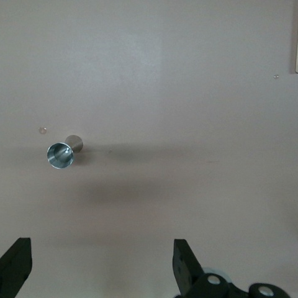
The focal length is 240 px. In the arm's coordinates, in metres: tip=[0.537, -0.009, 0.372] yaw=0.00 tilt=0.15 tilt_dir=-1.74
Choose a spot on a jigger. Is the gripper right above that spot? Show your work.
Jigger: at (62, 152)
Where the gripper would land: (118, 139)
Gap right in the image ≈ -0.102 m
Gap up in the image ≈ -0.007 m
Image right, in the arm's axes = (cos(yaw), sin(yaw)) = (cos(0.00), sin(0.00)) = (1.000, 0.000)
Image up, in the arm's axes = (-sin(yaw), cos(yaw)) = (0.000, 1.000)
Move = gap right · image right + gap up · image up = -0.102 · (1.000, 0.000) + (-0.007) · (0.000, 1.000) = (-0.102, -0.007) m
New position = tip + move = (0.537, -0.009) + (-0.102, -0.007) = (0.435, -0.016) m
Length of the move = √((-0.102)² + (-0.007)²) = 0.102 m
Lined up (within 0.02 m)? 0.102 ≥ 0.02, so no
